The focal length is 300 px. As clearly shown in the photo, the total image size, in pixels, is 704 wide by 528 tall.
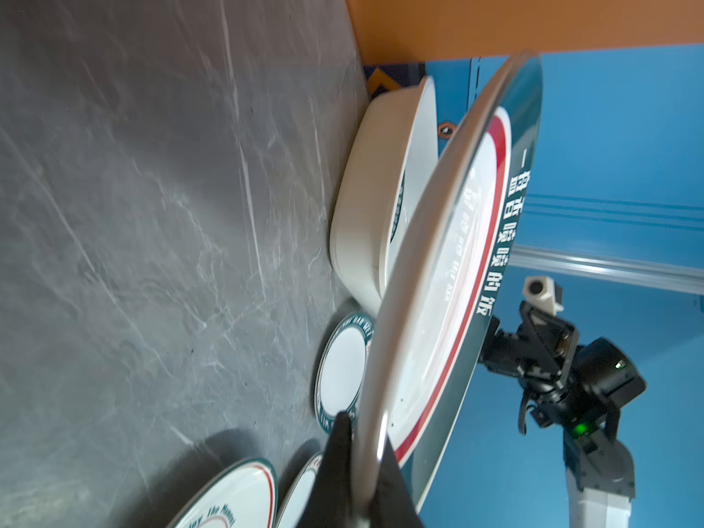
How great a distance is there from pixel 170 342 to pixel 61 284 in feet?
0.237

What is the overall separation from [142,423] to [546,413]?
0.466 meters

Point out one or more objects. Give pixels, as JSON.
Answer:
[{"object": "green-and-red-rimmed plate", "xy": [449, 274]}]

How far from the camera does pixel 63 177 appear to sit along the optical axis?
0.135 m

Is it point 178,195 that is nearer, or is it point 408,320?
point 408,320

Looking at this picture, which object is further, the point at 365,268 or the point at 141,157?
the point at 365,268

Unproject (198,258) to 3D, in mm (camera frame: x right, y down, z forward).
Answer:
(-107, -3, 209)

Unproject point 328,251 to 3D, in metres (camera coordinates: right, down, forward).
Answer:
(-0.031, -0.016, 0.400)

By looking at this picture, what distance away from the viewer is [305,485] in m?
0.433

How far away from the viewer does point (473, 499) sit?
744 millimetres

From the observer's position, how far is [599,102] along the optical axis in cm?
41.1

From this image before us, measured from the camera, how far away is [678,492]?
2.042 ft

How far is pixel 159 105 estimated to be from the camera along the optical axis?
6.63 inches

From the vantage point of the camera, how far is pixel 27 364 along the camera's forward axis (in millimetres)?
135

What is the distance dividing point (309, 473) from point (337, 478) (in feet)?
1.472

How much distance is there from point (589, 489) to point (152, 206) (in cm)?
53.7

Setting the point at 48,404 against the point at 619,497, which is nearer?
the point at 48,404

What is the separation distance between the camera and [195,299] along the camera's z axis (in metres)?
0.213
